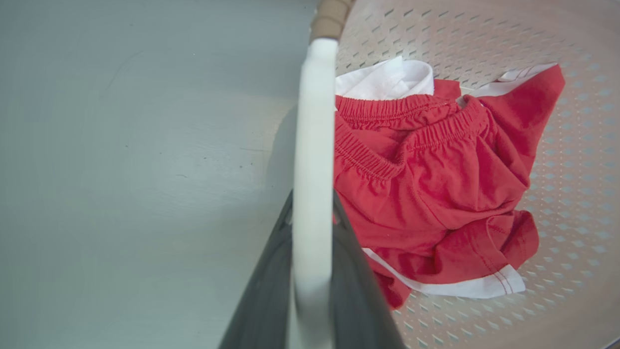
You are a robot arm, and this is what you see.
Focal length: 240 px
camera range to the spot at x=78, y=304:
19.0 centimetres
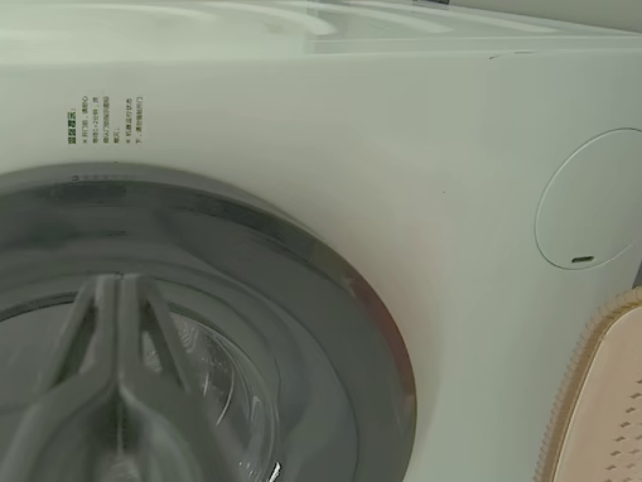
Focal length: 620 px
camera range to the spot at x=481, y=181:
48.0 centimetres
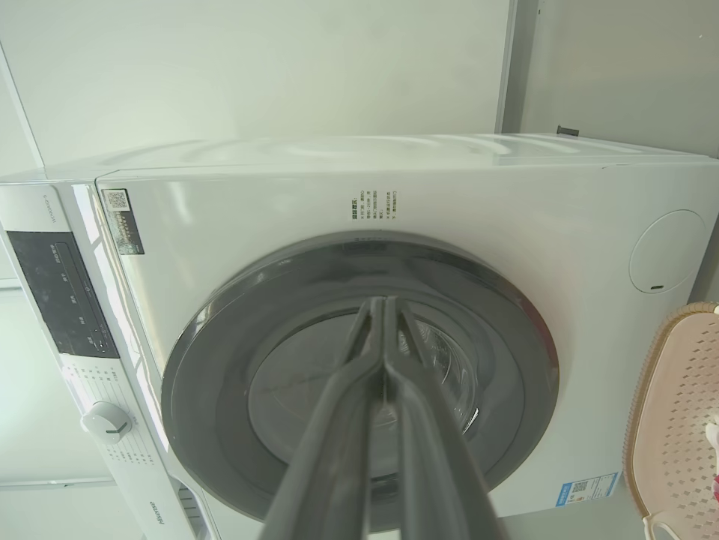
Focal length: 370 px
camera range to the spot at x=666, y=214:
39.9 centimetres
